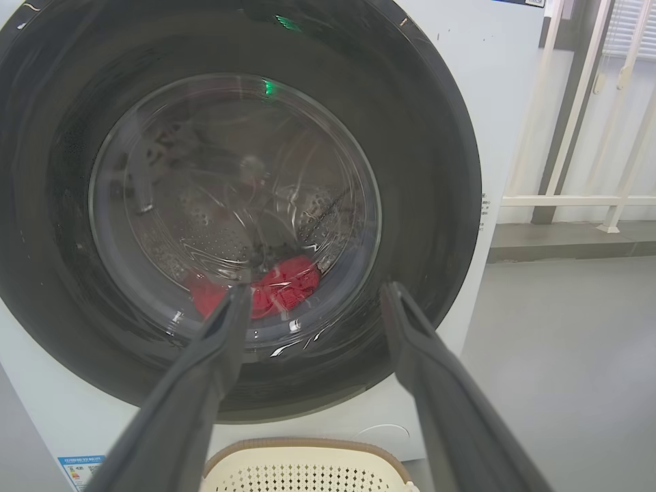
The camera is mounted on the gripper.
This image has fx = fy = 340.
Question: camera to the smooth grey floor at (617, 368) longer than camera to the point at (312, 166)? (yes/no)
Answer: yes

